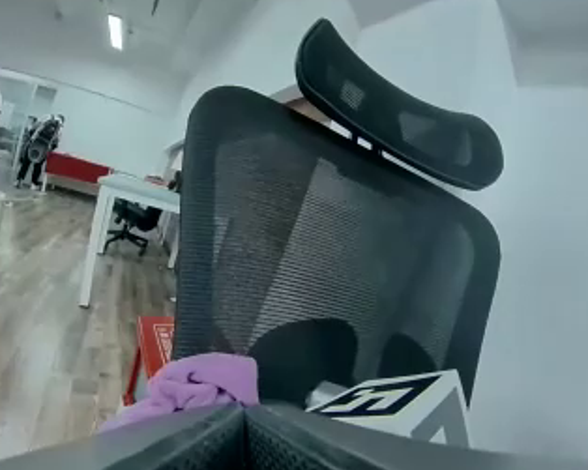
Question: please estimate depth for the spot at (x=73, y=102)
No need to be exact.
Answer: 3537 millimetres

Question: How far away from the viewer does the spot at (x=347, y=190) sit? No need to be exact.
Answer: 363 millimetres

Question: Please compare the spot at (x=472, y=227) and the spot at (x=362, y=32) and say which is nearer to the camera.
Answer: The spot at (x=472, y=227)

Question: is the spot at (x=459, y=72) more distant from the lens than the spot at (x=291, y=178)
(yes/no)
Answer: Yes

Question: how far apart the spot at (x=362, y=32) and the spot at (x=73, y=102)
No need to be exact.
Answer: 4874 millimetres

